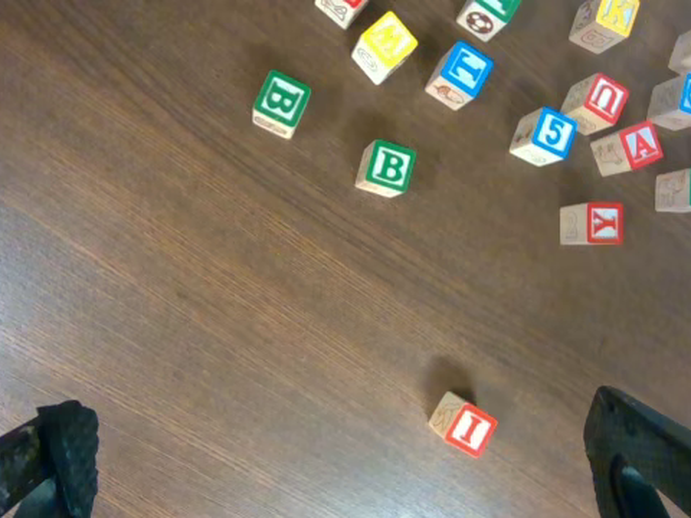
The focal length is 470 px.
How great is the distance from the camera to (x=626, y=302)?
0.391 m

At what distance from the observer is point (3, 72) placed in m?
0.300

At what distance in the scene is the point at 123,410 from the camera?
315 millimetres

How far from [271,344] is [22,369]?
0.167 m

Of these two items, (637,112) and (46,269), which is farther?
(637,112)

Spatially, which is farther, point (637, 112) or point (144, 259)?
point (637, 112)

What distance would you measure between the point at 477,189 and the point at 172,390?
10.64 inches

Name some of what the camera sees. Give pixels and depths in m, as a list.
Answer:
- cube (642, 144): 0.358 m

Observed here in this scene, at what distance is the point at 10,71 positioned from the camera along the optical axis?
30.1 cm

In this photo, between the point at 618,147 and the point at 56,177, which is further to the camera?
the point at 618,147

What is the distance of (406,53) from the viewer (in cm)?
32.3

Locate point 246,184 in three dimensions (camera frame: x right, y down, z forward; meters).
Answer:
(-0.071, -0.053, 0.332)

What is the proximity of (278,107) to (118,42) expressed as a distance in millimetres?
123

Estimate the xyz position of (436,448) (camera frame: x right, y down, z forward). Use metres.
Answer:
(0.070, 0.145, 0.359)

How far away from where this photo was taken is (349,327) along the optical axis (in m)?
0.346

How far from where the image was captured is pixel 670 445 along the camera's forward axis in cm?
7.3

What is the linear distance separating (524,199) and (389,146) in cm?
12.7

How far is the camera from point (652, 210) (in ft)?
1.299
